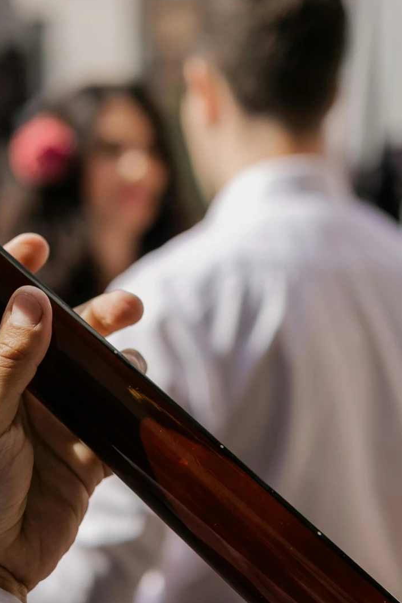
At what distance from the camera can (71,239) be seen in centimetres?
229

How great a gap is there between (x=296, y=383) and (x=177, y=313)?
157mm

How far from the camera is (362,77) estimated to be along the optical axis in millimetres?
4752

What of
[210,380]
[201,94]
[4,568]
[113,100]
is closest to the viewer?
[4,568]

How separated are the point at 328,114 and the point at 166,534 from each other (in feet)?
1.98

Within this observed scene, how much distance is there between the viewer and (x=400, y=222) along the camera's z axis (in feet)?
16.2

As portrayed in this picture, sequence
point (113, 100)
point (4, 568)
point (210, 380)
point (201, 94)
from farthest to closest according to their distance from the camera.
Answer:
1. point (113, 100)
2. point (201, 94)
3. point (210, 380)
4. point (4, 568)

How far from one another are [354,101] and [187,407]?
12.3 ft

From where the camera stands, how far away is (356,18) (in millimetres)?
4976

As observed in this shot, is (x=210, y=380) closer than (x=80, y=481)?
No

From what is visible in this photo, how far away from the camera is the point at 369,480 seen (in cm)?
129

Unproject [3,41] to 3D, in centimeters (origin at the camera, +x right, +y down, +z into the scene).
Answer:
(-44, -57, 241)

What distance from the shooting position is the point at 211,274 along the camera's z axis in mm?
1214

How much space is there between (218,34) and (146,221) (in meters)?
1.18

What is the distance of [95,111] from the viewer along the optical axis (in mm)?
2337

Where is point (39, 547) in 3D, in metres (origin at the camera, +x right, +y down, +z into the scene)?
(-0.09, 0.13, 0.57)

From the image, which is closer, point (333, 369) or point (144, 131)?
point (333, 369)

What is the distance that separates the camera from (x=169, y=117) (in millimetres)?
2798

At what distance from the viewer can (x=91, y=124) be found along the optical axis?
232cm

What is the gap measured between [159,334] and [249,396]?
133 millimetres

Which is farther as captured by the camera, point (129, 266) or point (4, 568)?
point (129, 266)

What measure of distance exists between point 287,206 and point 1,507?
2.78 ft

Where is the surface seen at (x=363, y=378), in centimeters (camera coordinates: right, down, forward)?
(19, 9, 129)
